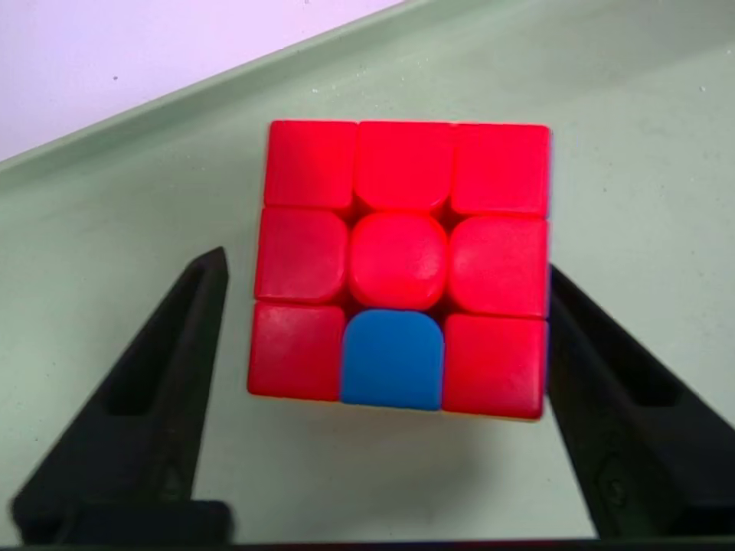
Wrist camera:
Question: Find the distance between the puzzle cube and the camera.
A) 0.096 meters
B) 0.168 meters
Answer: A)

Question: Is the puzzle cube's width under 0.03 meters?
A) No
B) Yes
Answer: A)

